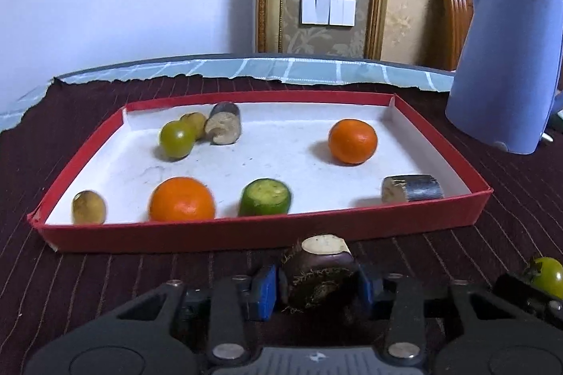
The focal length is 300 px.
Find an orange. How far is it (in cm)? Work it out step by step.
Pixel: (351, 139)
Edge pixels: (328, 139), (377, 143)
Span in the image = sqrt((377 - 328)^2 + (143 - 139)^2) = 49 px
Real span: about 4.1 cm
Distance from the camera = focal length * real span / span in the image = 300 * 4.1 / 49 = 25.1 cm
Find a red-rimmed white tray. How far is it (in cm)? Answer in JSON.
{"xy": [120, 162], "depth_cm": 23.7}
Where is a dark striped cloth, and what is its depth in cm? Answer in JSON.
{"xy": [558, 204], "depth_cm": 23.3}
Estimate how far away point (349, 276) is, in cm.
12.9
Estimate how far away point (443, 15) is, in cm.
86.4
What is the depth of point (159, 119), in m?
0.282
